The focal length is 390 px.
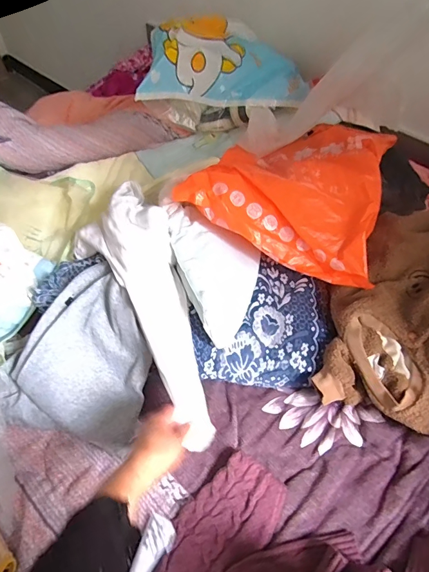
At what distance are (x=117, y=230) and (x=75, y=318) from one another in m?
0.17

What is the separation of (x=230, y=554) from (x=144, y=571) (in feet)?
0.68

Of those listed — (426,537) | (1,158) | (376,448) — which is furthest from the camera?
(1,158)

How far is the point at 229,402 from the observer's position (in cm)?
65.7

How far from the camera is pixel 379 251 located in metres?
0.68

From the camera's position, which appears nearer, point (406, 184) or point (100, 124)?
point (406, 184)

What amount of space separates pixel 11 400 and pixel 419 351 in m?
0.66

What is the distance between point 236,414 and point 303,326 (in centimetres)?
18.5

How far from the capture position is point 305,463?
608 mm

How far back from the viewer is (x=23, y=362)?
25.35 inches

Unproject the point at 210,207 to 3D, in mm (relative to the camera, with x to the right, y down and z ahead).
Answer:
(-6, -136, 673)

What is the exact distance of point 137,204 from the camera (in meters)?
0.74

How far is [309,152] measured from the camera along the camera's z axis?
80.7cm

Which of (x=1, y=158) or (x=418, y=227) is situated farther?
(x=1, y=158)

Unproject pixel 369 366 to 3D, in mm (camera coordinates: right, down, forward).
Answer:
(240, 124, 605)

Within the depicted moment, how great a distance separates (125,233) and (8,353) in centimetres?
30.0

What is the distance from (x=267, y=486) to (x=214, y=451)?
0.301 feet

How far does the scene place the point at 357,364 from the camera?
61.6 centimetres

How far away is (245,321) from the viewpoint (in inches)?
26.79

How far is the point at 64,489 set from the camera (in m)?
0.59

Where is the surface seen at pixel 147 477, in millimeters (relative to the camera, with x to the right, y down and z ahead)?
(-75, 217, 443)

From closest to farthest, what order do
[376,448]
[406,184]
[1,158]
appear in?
1. [376,448]
2. [406,184]
3. [1,158]

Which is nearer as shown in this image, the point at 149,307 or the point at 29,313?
the point at 149,307
